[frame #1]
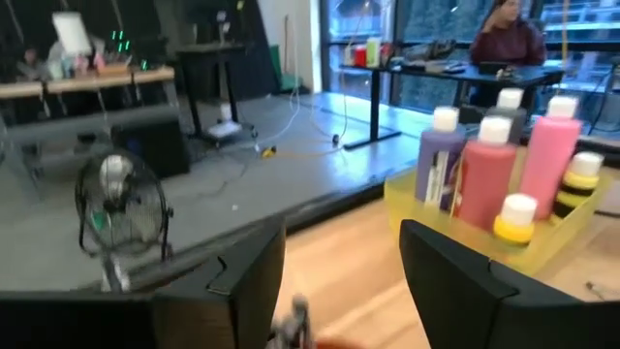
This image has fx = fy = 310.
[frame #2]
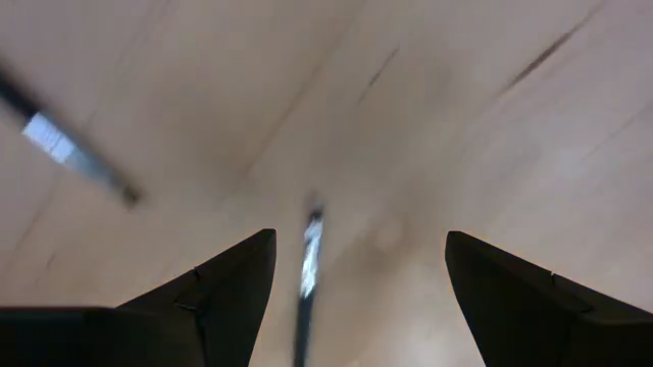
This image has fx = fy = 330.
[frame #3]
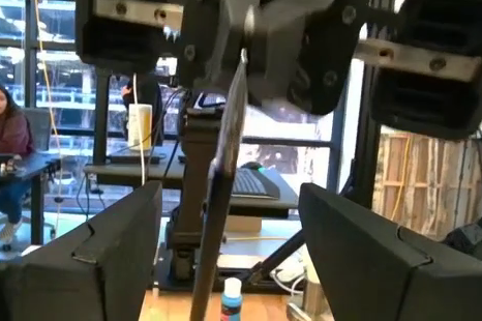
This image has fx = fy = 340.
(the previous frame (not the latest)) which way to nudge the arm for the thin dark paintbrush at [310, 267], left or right Left.
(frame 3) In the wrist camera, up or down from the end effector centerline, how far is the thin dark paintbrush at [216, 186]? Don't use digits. One centimetre up.
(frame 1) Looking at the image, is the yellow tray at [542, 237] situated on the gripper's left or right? Right.
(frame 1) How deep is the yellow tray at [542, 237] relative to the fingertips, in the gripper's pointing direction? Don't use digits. Eighteen centimetres.
